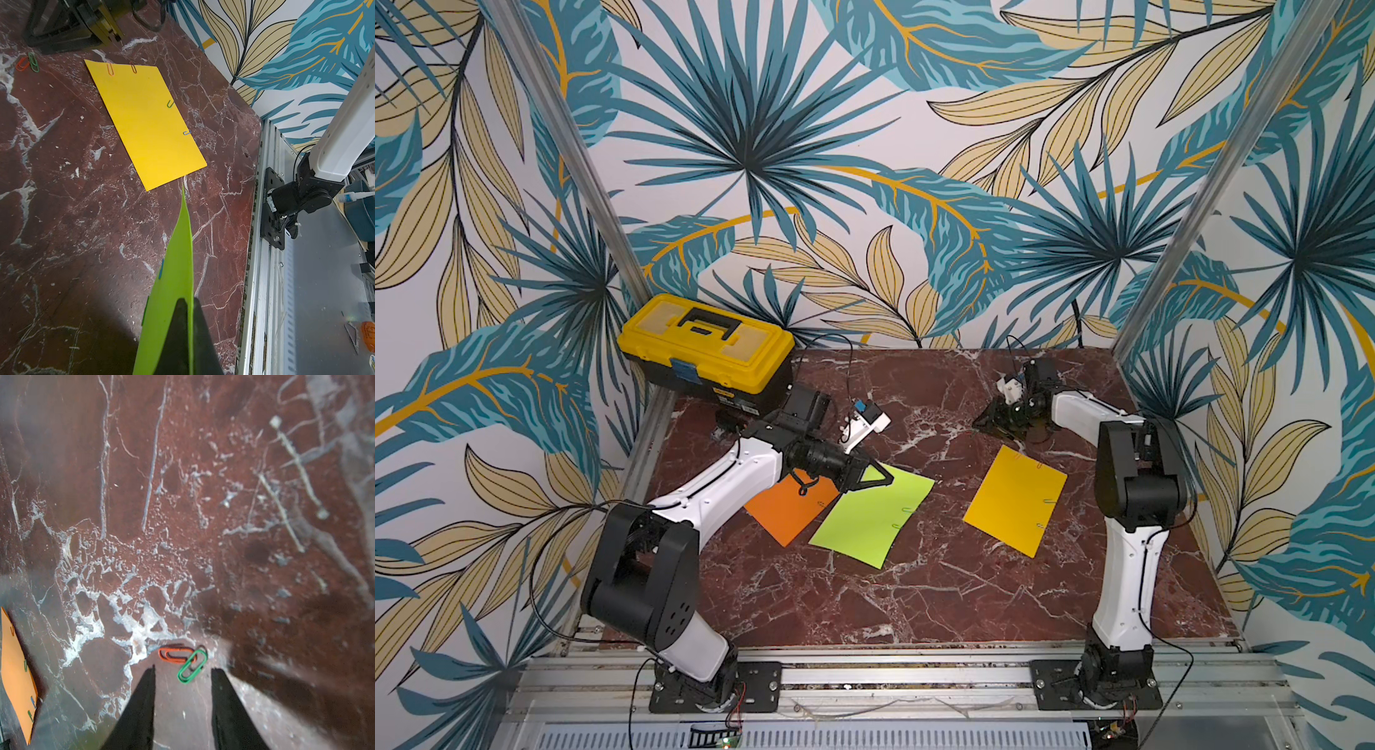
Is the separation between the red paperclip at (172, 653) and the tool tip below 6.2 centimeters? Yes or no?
yes

